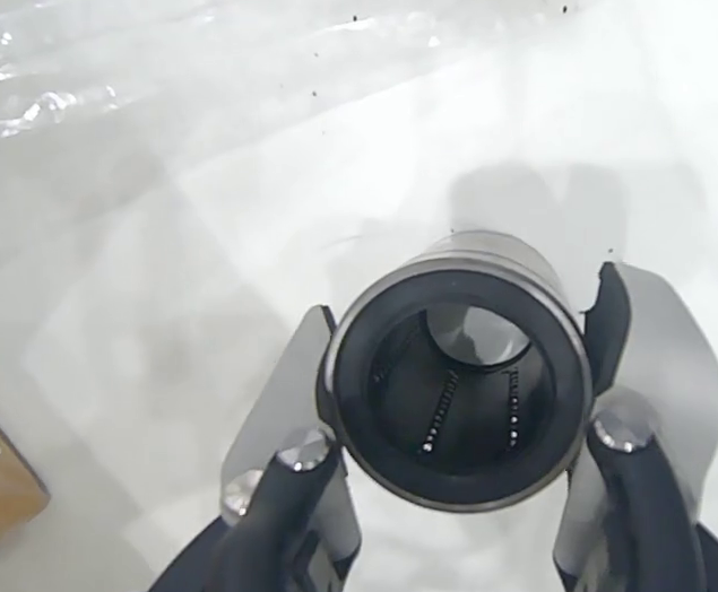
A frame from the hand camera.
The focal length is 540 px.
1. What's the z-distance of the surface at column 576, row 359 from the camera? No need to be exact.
9 cm
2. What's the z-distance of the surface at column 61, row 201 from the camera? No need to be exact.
20 cm
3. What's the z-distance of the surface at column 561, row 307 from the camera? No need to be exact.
9 cm
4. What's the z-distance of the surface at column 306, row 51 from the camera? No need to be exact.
16 cm
